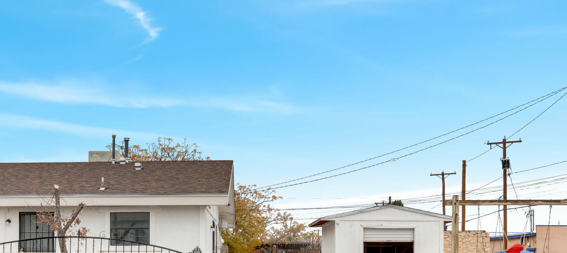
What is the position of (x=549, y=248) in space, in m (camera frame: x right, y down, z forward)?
(15.23, 7.09, 47.55)

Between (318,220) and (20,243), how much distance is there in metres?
13.3

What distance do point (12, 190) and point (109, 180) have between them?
2.75 metres

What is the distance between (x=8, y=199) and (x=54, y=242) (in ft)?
5.65

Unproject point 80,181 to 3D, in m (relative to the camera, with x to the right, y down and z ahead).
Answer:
(-5.71, 1.56, 20.79)

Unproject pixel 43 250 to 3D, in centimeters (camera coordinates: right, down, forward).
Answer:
(-622, 324, 1904)

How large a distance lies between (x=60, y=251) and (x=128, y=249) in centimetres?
244

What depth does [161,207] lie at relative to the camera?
19403 millimetres

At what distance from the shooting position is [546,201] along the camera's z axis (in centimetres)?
2805

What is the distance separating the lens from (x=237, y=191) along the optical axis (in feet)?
145

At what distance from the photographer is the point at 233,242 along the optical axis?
127 feet

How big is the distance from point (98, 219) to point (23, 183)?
9.11 feet

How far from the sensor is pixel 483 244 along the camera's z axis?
4426 centimetres

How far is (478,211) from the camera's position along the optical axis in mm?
50083

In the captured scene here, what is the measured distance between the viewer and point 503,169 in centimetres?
4359

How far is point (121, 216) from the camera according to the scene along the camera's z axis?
1947cm

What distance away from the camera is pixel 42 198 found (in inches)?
735

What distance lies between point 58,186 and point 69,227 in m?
2.29
